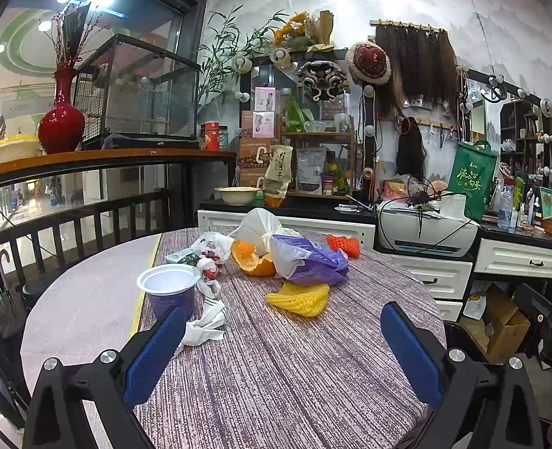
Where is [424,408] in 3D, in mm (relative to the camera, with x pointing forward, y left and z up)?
(146, -140, -172)

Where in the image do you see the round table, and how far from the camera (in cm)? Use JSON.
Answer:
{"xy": [282, 366], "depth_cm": 22.7}

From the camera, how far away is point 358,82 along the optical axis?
1.047 meters

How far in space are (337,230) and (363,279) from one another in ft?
1.542

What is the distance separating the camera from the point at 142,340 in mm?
75

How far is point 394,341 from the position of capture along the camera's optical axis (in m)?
0.087

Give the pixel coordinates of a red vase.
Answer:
(62,117)

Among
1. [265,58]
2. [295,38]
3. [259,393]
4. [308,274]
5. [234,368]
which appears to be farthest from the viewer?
[265,58]

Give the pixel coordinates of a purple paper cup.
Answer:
[170,287]

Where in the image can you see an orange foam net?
[344, 245]

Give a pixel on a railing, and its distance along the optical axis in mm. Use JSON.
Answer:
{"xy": [78, 229], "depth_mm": 996}

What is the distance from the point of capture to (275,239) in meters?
0.375

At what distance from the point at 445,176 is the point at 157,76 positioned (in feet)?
5.634

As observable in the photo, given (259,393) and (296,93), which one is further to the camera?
(296,93)

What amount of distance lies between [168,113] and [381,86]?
1.224 metres

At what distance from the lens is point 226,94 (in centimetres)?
137.2

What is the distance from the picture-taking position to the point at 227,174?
140.4cm

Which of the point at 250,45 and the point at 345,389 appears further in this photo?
the point at 250,45

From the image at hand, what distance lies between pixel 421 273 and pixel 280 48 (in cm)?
132.0

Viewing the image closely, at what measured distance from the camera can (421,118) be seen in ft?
3.370

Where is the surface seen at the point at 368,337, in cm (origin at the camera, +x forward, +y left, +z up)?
(27.1, -11.8, -14.3)

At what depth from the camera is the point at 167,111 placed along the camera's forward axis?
1.289 m
